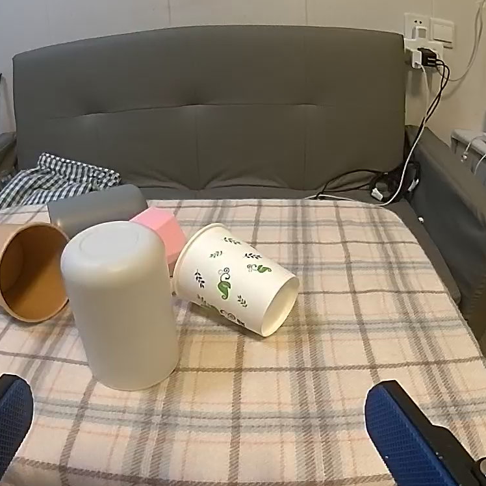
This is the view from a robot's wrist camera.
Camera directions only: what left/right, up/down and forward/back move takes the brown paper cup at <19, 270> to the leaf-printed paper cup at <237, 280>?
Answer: right: 8.6 inches, down: 0.2 inches, back: 4.0 inches
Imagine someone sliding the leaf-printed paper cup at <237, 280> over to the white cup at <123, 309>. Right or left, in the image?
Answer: left
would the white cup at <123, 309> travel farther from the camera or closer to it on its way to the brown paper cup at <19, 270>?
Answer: farther
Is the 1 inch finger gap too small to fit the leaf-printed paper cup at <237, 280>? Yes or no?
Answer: yes
